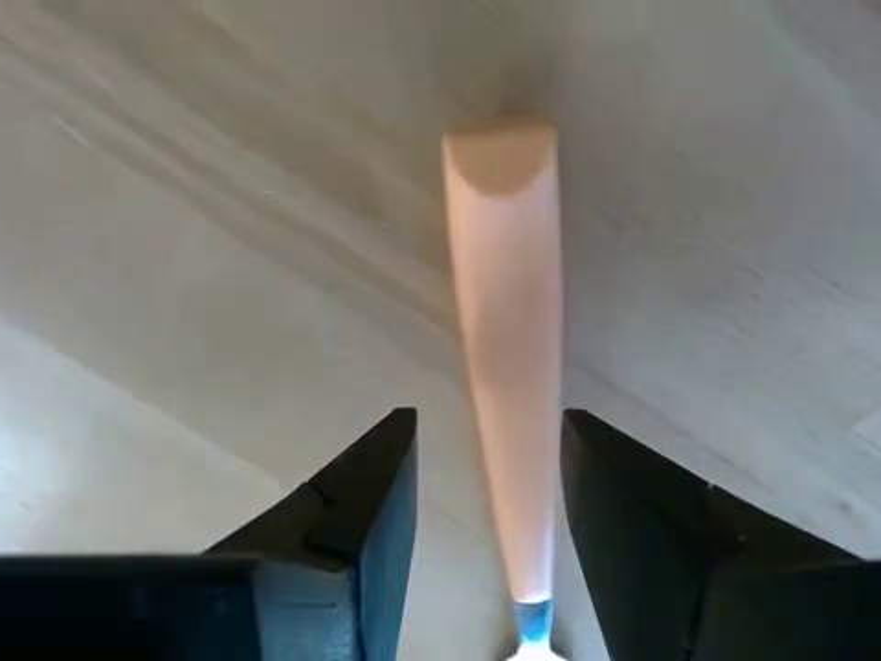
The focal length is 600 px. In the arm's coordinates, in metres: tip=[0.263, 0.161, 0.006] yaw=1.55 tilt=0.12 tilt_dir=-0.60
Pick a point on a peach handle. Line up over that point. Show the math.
Peach handle: at (503, 331)
Spot straight below the gripper: (499, 414)
Offset right in the picture ≈ 0.000 m
Offset up in the picture ≈ 0.019 m
Picture right, in the arm's axes = (cos(yaw), sin(yaw)) = (cos(1.55), sin(1.55)) = (0.021, 1.000)
Picture up, in the arm's axes = (-sin(yaw), cos(yaw)) = (-1.000, 0.021)
Move = offset right × picture right + offset up × picture up = 0.000 × (0.021, 1.000) + 0.019 × (-1.000, 0.021) = (-0.019, 0.000) m
Goal = tip + move = (0.263, 0.161) + (-0.019, 0.000) = (0.244, 0.161) m
Length of the move = √((-0.019)² + 0.000²) = 0.019 m
Already lined up (within 0.02 m)? 0.019 < 0.02, so yes
